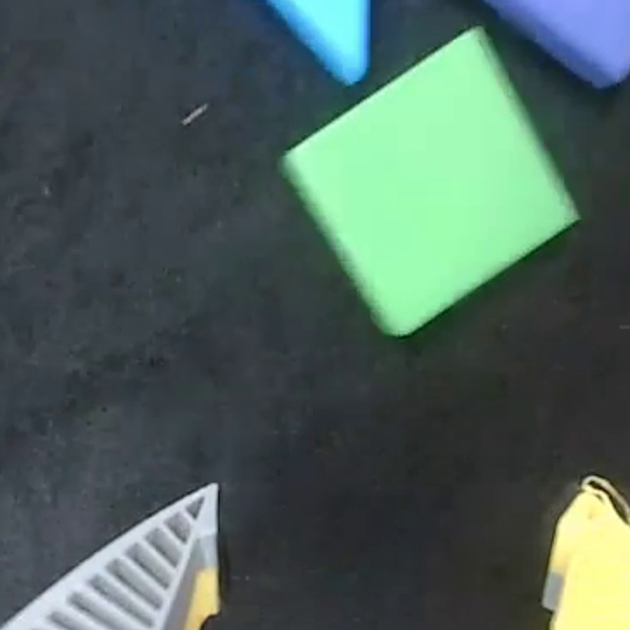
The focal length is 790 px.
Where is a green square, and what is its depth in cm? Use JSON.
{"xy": [430, 179], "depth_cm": 12.5}
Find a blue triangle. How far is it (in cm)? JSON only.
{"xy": [314, 16], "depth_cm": 11.9}
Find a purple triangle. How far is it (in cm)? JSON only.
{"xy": [591, 19], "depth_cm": 12.3}
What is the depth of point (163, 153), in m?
0.129
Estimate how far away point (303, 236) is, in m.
0.133
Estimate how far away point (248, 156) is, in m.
0.130
